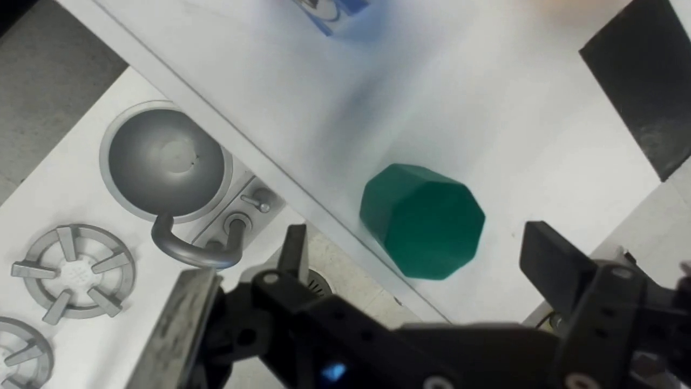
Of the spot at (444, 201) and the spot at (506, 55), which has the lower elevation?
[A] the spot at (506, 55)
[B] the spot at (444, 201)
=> A
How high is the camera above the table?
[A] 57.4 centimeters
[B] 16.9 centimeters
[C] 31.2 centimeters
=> B
